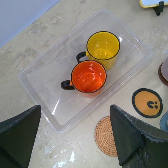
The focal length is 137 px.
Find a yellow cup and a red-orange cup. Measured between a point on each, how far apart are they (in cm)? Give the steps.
Yellow cup: at (102, 46), depth ≈ 42.1 cm
Red-orange cup: at (88, 77), depth ≈ 41.2 cm
Offset in the image plane ≈ 10.7 cm
Depth offset = 42.1 - 41.2 = 0.9 cm
Straight-line distance = √(offset in the image plane² + depth offset²) = √(10.7² + 0.9²) = 10.7 cm
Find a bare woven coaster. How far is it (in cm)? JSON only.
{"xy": [105, 134], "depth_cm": 37.9}
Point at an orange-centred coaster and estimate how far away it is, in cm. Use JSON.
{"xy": [147, 102], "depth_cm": 39.3}
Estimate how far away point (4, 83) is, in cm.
45.7
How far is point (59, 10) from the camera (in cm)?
51.4
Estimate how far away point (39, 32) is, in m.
0.497
